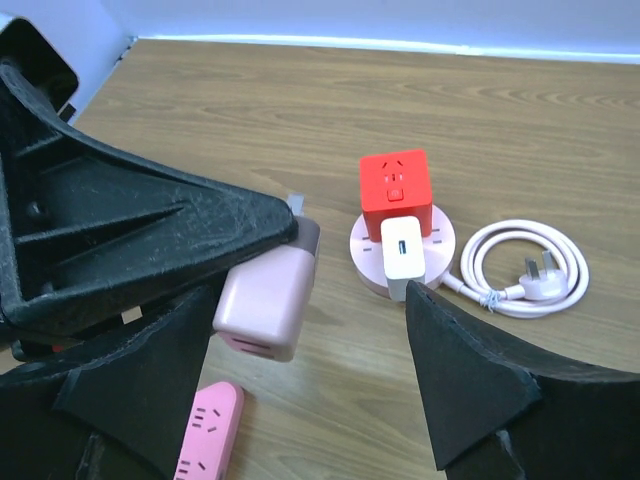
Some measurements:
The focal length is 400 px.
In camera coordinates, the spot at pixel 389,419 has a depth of 34 cm.
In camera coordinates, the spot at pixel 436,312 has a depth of 11 cm.
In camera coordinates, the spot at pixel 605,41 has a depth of 46 cm.
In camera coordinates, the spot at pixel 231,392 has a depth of 35 cm.
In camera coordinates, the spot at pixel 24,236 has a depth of 11 cm.
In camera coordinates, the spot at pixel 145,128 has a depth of 59 cm.
